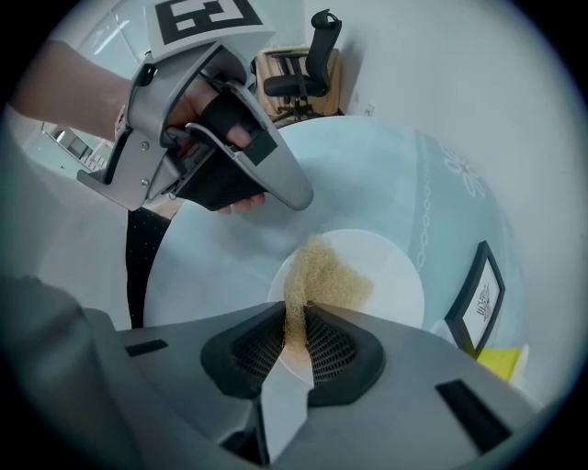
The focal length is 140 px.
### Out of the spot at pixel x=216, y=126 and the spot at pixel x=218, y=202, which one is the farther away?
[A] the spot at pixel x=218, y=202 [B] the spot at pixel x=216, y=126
[A]

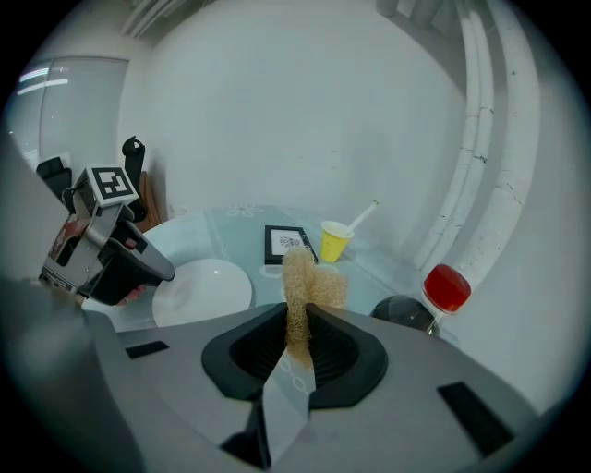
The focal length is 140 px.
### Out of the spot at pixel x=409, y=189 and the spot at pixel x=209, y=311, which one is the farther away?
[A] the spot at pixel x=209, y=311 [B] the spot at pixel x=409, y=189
[B]

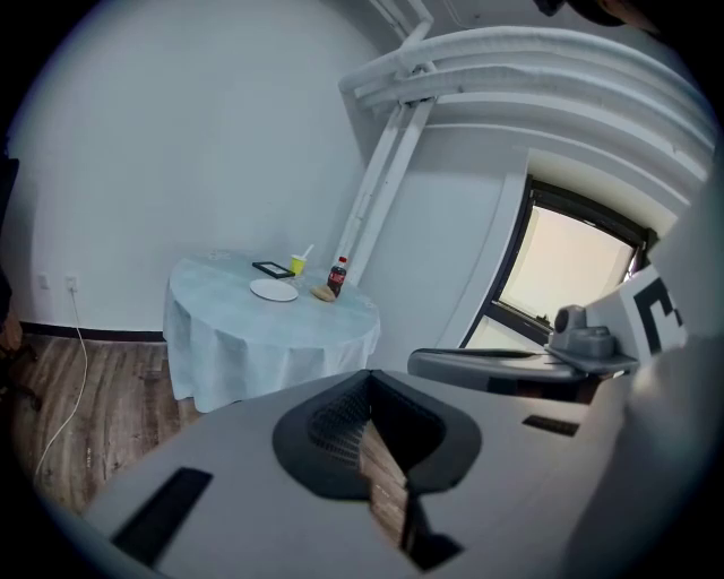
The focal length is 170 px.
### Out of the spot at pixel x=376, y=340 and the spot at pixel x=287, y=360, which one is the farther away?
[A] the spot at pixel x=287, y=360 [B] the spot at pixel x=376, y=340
[B]

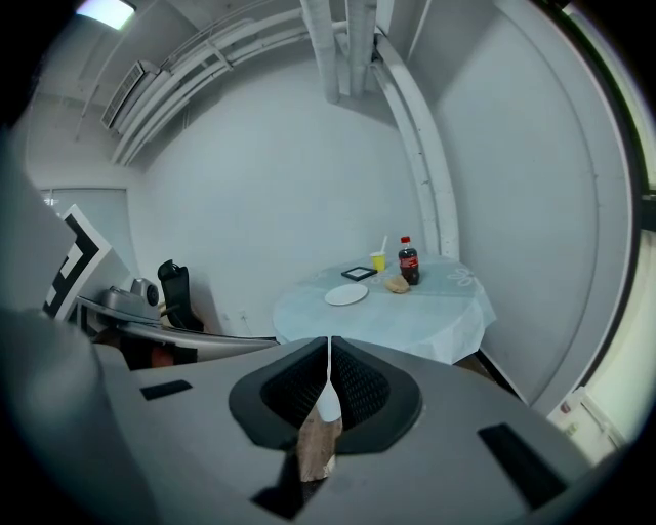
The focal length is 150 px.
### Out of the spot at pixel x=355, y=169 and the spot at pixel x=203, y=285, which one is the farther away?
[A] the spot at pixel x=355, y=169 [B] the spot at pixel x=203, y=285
[B]

